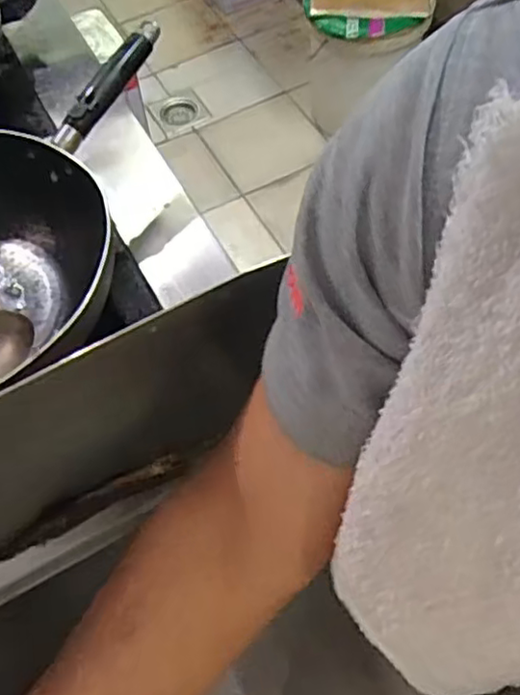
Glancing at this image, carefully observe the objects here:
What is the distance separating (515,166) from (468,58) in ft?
0.193

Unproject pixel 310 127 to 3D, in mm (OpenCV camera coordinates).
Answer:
(145, -629, 1894)

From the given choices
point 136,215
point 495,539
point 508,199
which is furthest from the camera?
point 136,215

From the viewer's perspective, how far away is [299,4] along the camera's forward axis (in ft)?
7.173

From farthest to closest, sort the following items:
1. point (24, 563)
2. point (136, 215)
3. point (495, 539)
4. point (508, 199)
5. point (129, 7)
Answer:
point (129, 7), point (136, 215), point (24, 563), point (495, 539), point (508, 199)

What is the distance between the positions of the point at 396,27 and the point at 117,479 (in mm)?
1408

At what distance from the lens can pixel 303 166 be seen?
1.843 m

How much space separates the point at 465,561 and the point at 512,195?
0.122m

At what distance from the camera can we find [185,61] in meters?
2.012

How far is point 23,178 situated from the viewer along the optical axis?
609 millimetres

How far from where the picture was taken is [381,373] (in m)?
0.254

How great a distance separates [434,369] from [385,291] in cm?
4.0

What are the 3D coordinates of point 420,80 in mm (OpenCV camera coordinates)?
(53, -87, 217)

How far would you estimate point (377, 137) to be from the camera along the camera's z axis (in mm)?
223

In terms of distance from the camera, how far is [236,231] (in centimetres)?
171.1

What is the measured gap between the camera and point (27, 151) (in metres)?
0.594

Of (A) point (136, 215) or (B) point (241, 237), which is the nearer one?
(A) point (136, 215)

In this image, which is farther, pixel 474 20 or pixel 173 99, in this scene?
pixel 173 99

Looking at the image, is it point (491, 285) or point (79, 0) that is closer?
point (491, 285)

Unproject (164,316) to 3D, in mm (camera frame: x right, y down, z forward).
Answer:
(-45, -15, 313)

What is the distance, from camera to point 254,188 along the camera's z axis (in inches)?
70.86

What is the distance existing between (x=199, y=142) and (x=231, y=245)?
0.382 metres

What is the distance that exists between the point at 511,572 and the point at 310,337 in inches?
4.22
